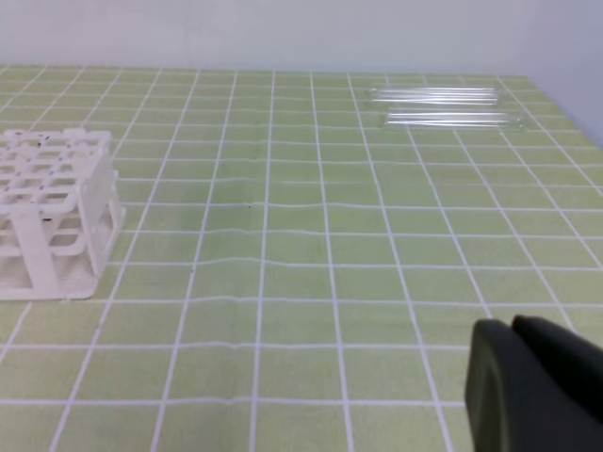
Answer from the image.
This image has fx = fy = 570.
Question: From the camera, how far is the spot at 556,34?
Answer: Approximately 730 millimetres.

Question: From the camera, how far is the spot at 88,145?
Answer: Approximately 391 millimetres.

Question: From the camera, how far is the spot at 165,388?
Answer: Approximately 302 millimetres.

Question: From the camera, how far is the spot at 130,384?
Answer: Approximately 304 millimetres.

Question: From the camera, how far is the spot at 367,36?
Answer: Approximately 730 millimetres.

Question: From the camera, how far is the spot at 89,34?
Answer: Approximately 725 millimetres.

